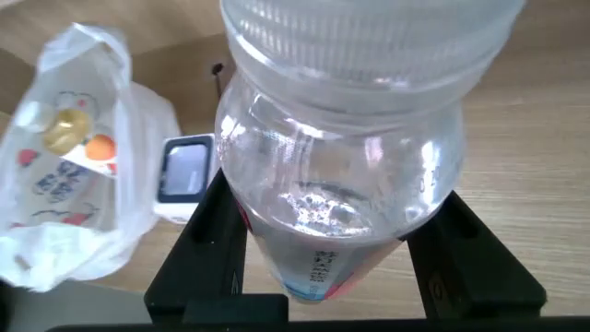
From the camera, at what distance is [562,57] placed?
1.112ft

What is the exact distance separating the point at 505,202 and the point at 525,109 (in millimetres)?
112

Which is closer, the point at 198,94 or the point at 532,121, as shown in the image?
the point at 532,121

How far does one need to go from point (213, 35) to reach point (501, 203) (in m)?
0.55

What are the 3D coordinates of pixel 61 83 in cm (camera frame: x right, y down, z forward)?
(-33.9, -11.8, 44.0)

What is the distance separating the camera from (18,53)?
752mm

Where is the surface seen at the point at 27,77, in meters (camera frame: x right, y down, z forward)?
(-0.672, -0.218, 0.761)

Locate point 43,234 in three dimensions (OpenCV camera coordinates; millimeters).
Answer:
(-306, 87, 369)

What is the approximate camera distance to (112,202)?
1.686 ft

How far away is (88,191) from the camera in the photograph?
0.54 m

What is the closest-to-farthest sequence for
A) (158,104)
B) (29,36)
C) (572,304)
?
1. (572,304)
2. (158,104)
3. (29,36)

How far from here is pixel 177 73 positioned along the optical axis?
593mm

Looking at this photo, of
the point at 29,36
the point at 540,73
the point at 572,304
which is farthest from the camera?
the point at 29,36

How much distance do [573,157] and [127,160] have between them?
1.675ft

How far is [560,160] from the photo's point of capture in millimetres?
299

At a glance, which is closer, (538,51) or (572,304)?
(572,304)

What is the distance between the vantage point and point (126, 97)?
0.42 meters

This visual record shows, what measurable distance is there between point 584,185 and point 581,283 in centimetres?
9.2

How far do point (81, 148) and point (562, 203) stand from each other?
56.7 centimetres

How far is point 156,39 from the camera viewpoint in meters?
0.62

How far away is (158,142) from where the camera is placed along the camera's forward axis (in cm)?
43.6

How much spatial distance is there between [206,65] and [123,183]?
283 millimetres

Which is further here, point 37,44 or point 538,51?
point 37,44
